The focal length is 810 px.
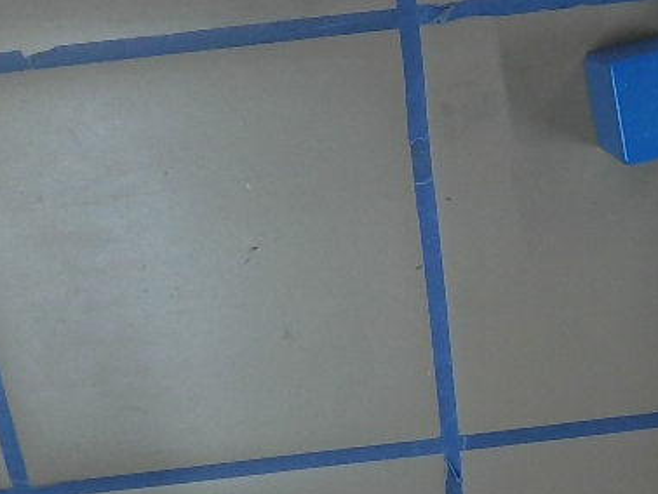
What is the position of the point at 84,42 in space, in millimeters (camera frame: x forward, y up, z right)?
(411, 101, -119)

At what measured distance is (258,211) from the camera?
16.95 inches

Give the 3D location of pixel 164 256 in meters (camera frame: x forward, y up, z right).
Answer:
(0.441, -0.005, -0.086)

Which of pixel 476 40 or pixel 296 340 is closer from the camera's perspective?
pixel 476 40

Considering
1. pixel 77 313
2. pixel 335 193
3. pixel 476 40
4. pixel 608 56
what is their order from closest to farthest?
pixel 608 56, pixel 476 40, pixel 335 193, pixel 77 313

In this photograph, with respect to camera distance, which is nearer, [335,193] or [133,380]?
[335,193]

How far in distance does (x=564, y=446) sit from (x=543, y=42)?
23.0cm

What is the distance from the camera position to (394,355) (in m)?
0.45

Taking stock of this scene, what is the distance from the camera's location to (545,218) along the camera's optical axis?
0.42 meters

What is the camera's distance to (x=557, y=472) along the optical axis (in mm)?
465

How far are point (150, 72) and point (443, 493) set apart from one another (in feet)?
0.93

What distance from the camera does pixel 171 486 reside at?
1.580 feet

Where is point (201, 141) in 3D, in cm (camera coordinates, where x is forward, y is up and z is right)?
(42.1, 5.4, -6.5)

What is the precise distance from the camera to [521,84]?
15.84 inches

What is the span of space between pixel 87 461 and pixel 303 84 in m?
0.25

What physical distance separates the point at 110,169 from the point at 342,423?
18.7 centimetres

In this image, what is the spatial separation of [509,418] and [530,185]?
0.448ft

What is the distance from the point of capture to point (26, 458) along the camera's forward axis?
1.578ft

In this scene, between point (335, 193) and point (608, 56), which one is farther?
point (335, 193)

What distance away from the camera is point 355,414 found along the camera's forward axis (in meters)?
0.46

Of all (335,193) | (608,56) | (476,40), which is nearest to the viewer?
(608,56)

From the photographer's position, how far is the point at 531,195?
0.42 m
